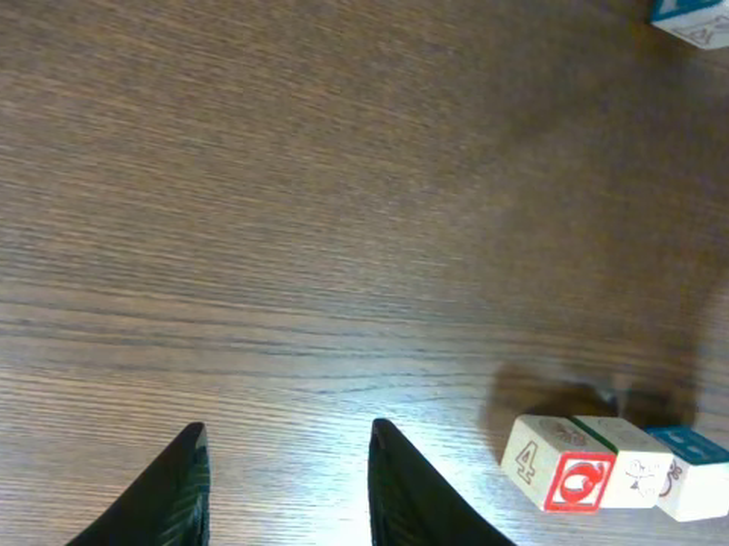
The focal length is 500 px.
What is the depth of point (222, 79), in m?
0.171
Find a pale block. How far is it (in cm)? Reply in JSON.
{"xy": [644, 457], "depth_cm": 21.5}
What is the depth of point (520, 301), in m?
0.218
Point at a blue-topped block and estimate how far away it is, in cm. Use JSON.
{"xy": [688, 445], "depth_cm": 23.8}
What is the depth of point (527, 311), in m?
0.220
